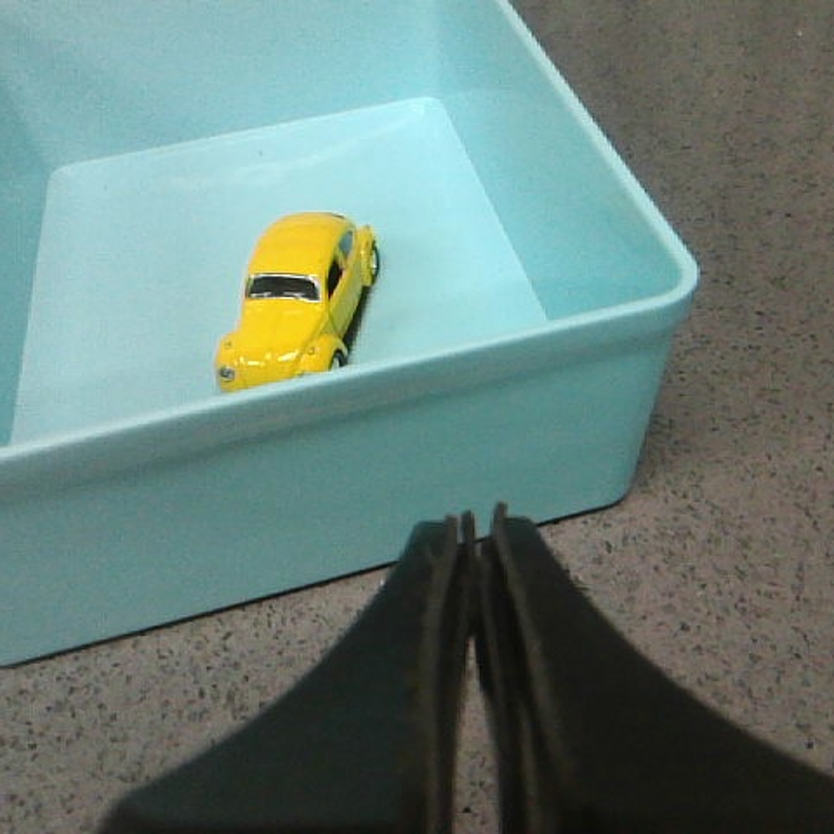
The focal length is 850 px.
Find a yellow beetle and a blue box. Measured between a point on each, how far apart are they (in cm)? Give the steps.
Yellow beetle: at (315, 261), depth ≈ 33.7 cm
Blue box: at (110, 148), depth ≈ 47.3 cm
Difference across the image ≈ 15.9 cm
Depth difference = 47.3 − 33.7 = 13.6 cm
Total distance = √(difference across the image² + depth difference²) = √(15.9² + 13.6²) = 20.9 cm
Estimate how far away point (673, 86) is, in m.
0.494
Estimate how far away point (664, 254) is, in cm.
23.5
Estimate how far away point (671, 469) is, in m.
0.309
